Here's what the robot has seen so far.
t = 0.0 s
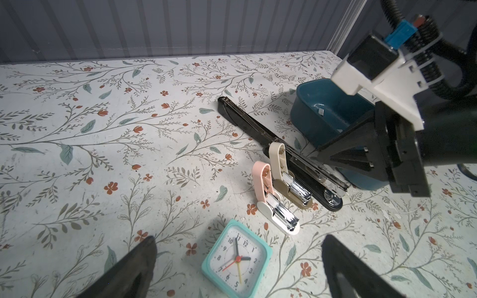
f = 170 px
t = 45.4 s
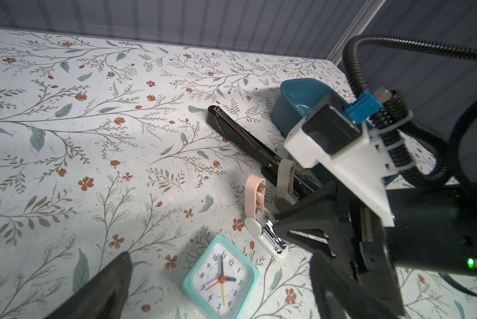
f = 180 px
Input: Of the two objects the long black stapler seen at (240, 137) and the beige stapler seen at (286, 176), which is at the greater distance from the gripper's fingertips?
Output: the long black stapler
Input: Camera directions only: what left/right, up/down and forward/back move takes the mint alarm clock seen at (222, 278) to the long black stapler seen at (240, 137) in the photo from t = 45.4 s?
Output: 3.3 centimetres right, 14.5 centimetres up, 12.3 centimetres forward
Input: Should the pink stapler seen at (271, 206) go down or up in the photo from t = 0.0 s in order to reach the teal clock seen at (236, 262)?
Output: down
